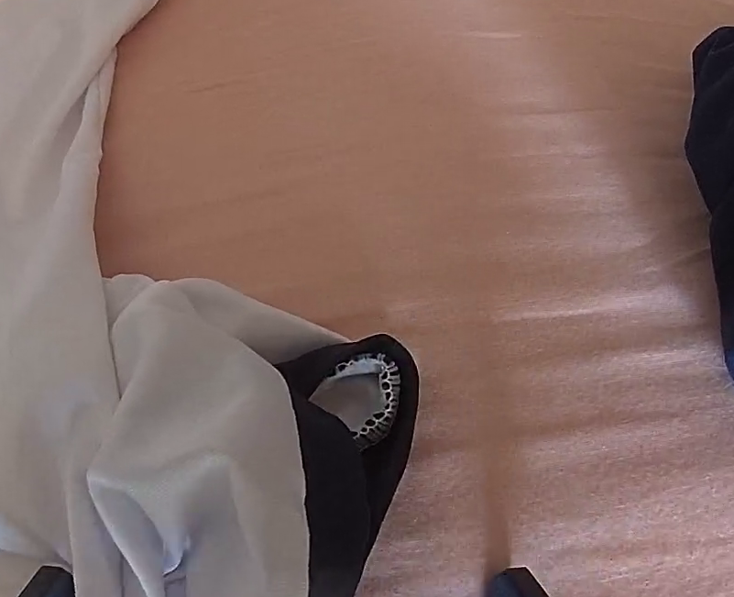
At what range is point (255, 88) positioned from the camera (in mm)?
184

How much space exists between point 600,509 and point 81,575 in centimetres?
11.1

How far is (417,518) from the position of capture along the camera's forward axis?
0.115 meters

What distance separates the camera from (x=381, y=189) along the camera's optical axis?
15.8cm

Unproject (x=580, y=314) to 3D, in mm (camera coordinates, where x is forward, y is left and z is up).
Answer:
(136, -54, -2)

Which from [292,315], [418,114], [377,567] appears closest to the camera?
[377,567]

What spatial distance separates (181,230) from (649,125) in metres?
0.154

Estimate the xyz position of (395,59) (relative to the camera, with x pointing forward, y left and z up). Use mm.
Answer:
(187, -12, 84)

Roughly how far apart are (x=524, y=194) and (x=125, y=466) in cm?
12.4

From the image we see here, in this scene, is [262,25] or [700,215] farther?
[262,25]

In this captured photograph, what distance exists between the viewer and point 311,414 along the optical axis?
10.8 cm

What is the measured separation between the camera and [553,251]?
0.478ft

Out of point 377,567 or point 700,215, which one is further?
point 700,215

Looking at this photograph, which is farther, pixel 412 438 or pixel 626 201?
pixel 626 201

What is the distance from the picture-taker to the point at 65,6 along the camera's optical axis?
0.212 metres

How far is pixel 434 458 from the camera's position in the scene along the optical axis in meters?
0.121

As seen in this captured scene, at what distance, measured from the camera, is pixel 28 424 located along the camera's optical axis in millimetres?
119

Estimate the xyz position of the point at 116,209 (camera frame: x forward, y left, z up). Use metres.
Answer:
(0.163, 0.076, 0.030)

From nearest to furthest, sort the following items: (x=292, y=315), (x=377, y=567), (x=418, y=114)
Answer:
(x=377, y=567)
(x=292, y=315)
(x=418, y=114)

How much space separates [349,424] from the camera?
0.116 metres

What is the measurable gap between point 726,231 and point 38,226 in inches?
7.29

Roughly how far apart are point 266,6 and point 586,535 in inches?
8.49

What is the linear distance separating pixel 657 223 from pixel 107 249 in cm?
16.0
